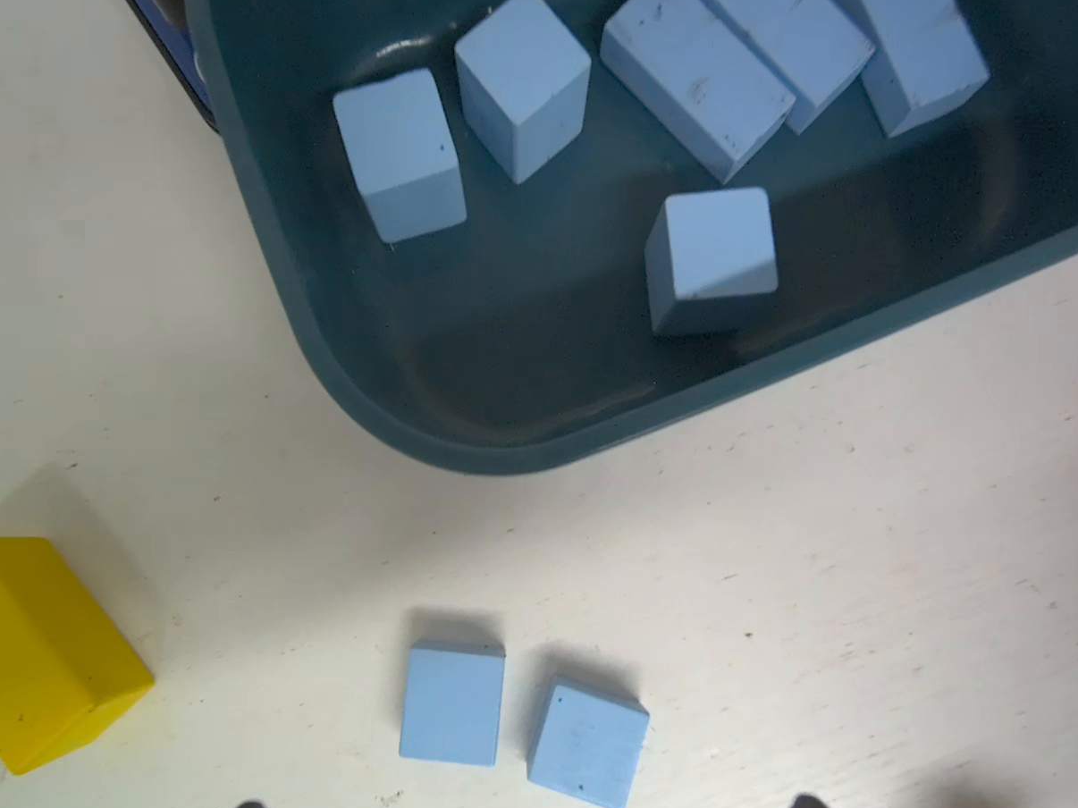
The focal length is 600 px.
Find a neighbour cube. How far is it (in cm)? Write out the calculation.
Position in the image: (587, 744)
Edge pixels: (538, 729), (639, 758)
Apparent span = sqrt((639 - 538)^2 + (758 - 729)^2) = 105 px
Real span ≈ 3.1 cm
Depth = focal length * real span / apparent span = 600 * 3.1 / 105 = 17.7 cm
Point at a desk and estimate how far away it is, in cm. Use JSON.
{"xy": [753, 568], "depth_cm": 19.7}
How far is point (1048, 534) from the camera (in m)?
0.20
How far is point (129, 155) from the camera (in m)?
0.20
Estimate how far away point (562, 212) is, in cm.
20.3
